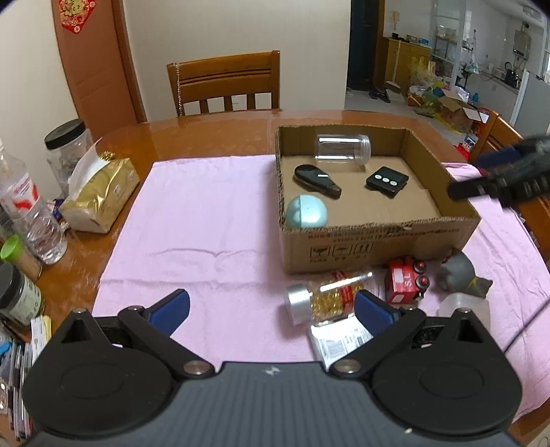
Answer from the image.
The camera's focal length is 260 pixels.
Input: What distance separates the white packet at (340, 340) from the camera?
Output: 227 mm
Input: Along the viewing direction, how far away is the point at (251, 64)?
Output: 730 mm
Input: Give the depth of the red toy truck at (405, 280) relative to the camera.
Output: 249 mm
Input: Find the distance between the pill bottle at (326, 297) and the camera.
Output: 229 mm
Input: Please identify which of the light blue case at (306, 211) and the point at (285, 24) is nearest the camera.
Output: the light blue case at (306, 211)
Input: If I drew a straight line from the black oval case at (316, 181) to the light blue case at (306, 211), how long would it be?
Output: 76 mm
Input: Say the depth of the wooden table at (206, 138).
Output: 526 mm
